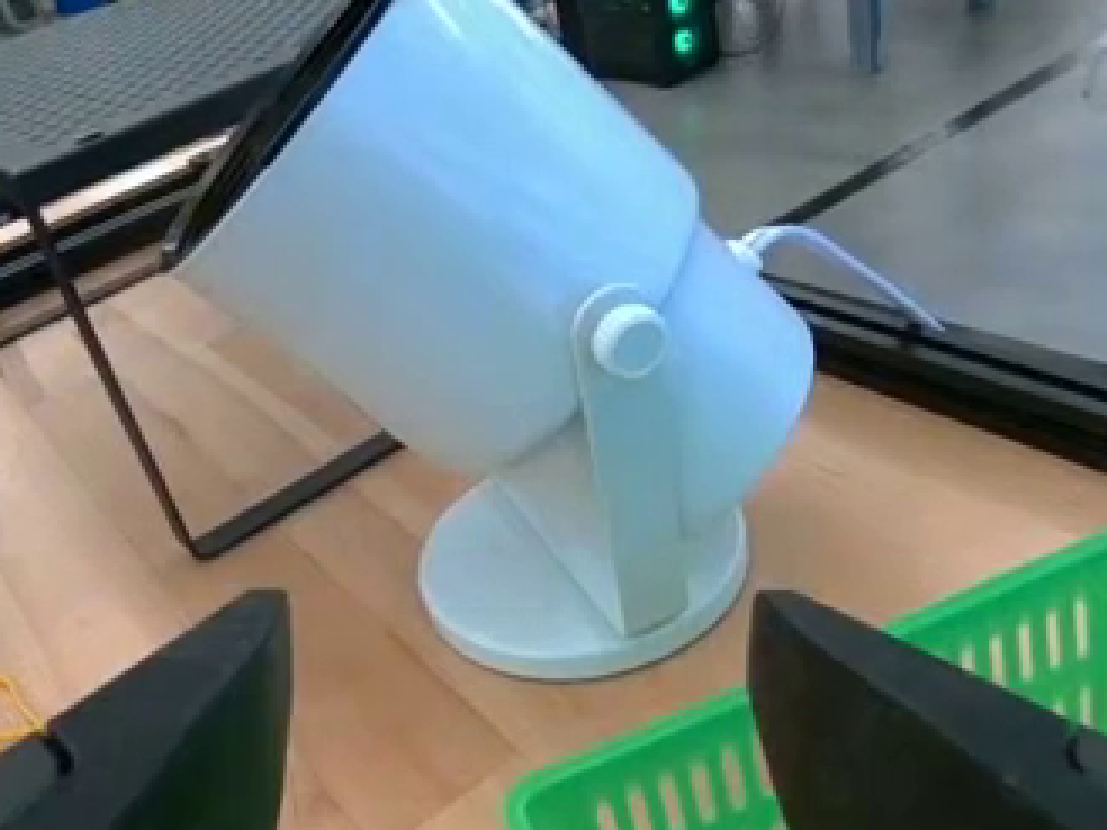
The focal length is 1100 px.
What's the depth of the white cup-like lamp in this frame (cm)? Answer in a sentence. The depth is 23 cm.
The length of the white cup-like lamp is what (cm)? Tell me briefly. 20 cm end to end.
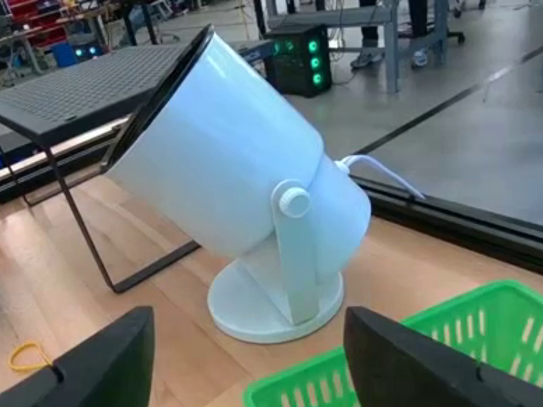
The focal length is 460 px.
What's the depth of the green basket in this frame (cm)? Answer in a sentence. The depth is 24 cm.
